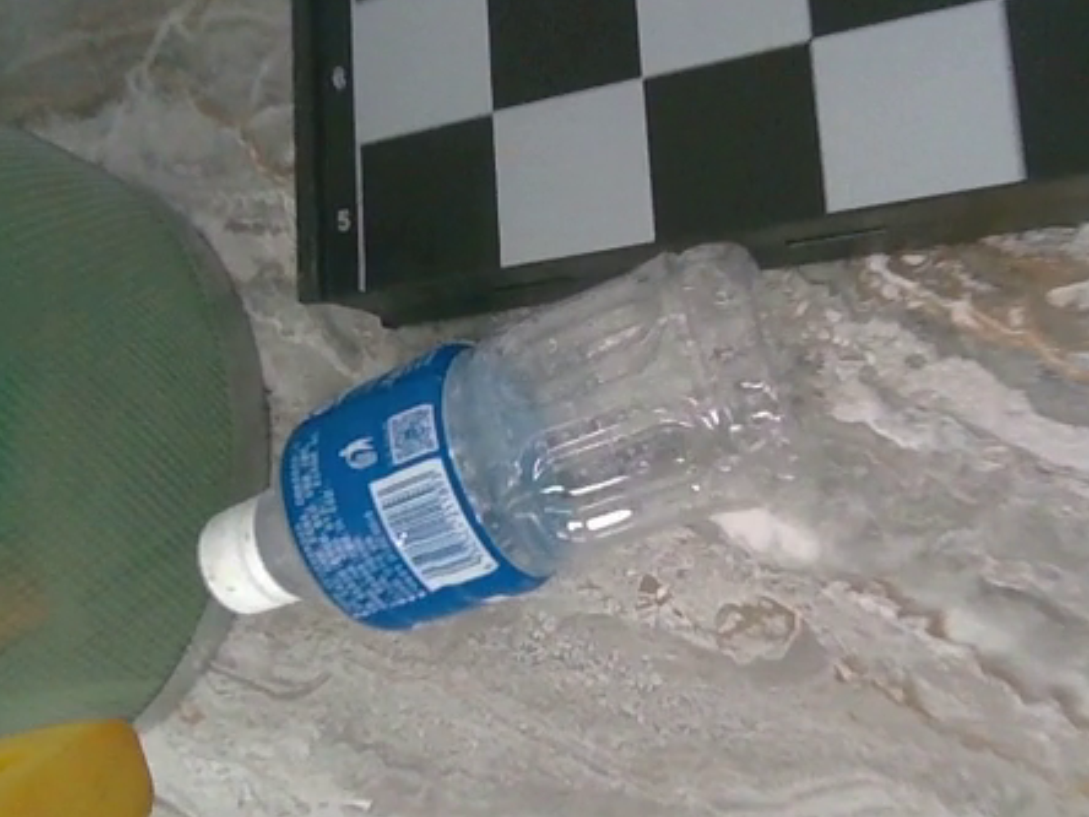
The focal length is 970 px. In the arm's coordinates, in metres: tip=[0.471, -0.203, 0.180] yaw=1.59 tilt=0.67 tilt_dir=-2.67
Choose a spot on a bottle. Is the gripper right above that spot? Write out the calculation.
Bottle: pixel (528, 464)
Spot straight below the gripper: (834, 634)
Gap right in the picture ≈ -0.056 m
Gap up in the picture ≈ 0.039 m
Picture right, in the arm's axes = (cos(yaw), sin(yaw)) = (cos(1.59), sin(1.59)) = (-0.019, 1.000)
Picture up, in the arm's axes = (-sin(yaw), cos(yaw)) = (-1.000, -0.019)
Move = gap right × picture right + gap up × picture up = -0.056 × (-0.019, 1.000) + 0.039 × (-1.000, -0.019) = (-0.038, -0.057) m
New position = tip + move = (0.471, -0.203) + (-0.038, -0.057) = (0.433, -0.260) m
Distance to move = √((-0.038)² + (-0.057)²) = 0.069 m
Lined up (within 0.02 m)? 0.069 ≥ 0.02, so no
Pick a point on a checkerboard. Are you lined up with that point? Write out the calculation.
Checkerboard: pixel (795, 20)
Spot straight below the gripper: (834, 634)
Gap right in the picture ≈ 0.003 m
Gap up in the picture ≈ 0.138 m
Picture right, in the arm's axes = (cos(yaw), sin(yaw)) = (cos(1.59), sin(1.59)) = (-0.019, 1.000)
Picture up, in the arm's axes = (-sin(yaw), cos(yaw)) = (-1.000, -0.019)
Move = gap right × picture right + gap up × picture up = 0.003 × (-0.019, 1.000) + 0.138 × (-1.000, -0.019) = (-0.138, 0.000) m
New position = tip + move = (0.471, -0.203) + (-0.138, 0.000) = (0.333, -0.203) m
Distance to move = √((-0.138)² + 0.000²) = 0.138 m
Lined up (within 0.02 m)? 0.138 ≥ 0.02, so no
